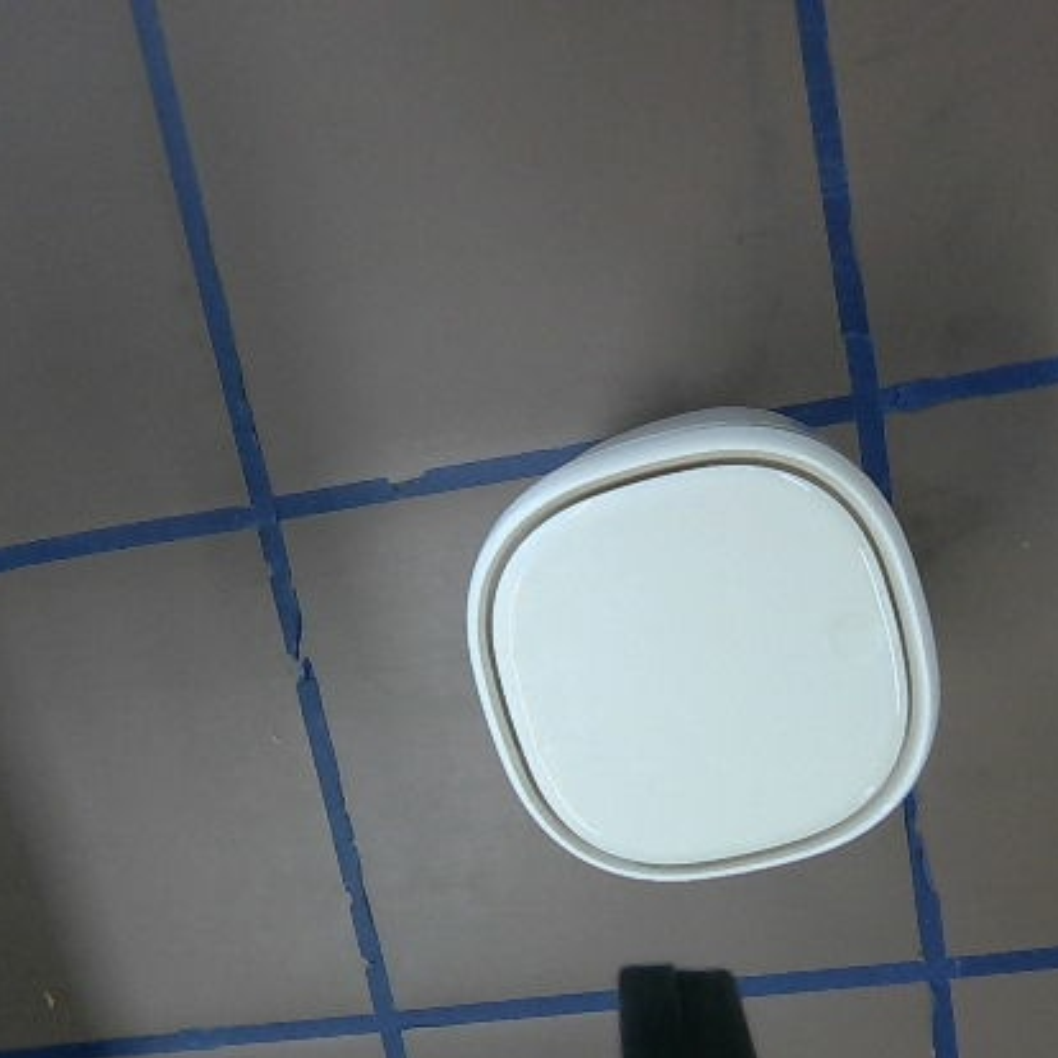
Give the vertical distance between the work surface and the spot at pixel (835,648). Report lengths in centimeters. 13.3
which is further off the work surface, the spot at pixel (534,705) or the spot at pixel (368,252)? spot at pixel (534,705)
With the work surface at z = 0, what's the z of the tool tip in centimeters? 31.9
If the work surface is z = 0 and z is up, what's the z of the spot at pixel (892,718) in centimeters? 13.4
